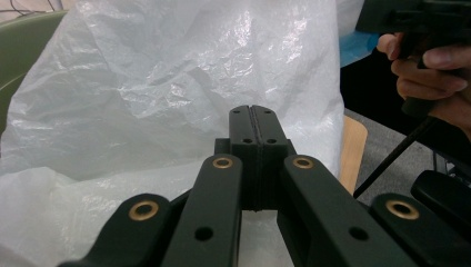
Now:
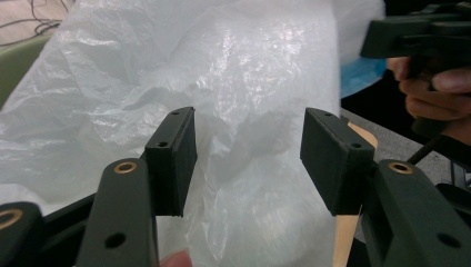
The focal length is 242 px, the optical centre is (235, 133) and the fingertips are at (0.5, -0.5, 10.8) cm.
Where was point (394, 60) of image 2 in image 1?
[387, 41]
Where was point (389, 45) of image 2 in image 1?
[383, 19]
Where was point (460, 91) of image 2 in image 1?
[447, 68]
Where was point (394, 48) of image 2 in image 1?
[388, 23]
